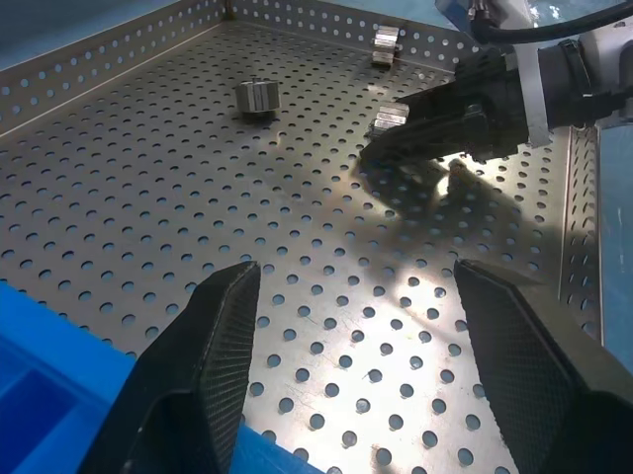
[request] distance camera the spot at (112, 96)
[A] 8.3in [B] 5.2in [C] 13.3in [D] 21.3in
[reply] C
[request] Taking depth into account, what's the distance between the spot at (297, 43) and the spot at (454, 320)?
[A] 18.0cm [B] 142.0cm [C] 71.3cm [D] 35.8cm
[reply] D
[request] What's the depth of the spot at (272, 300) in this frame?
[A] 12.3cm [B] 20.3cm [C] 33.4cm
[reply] B
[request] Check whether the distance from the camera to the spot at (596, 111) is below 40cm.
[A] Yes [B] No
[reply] A
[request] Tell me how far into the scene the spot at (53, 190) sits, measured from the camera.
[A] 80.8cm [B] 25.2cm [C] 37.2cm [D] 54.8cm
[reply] B
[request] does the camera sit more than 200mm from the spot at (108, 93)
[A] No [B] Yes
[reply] B
